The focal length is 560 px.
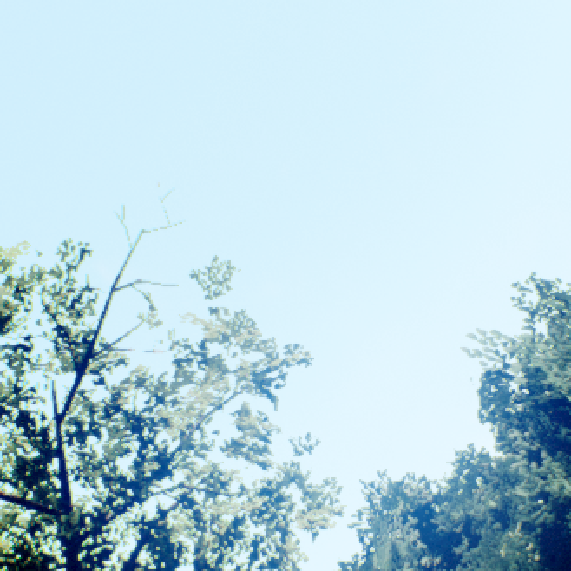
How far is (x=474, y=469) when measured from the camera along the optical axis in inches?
1921

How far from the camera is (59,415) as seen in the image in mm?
14991

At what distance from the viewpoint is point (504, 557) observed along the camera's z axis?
31048 millimetres

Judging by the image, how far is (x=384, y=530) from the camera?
116 feet

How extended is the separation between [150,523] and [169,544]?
2.44 meters

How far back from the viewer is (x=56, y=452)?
1529cm

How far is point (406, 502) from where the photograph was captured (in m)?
42.5

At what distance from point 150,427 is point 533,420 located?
21.4 m

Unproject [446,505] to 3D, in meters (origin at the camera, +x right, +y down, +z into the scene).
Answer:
(13.24, 18.12, 41.75)

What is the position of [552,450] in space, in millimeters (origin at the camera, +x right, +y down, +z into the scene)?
(13424, 8252, 25191)

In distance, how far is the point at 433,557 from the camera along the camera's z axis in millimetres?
40500

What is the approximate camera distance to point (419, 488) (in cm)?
4234

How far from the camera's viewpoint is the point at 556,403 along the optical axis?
2515 cm

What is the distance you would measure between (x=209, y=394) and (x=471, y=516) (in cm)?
3332

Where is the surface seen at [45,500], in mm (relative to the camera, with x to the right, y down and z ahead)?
(-6115, 5718, 14830)
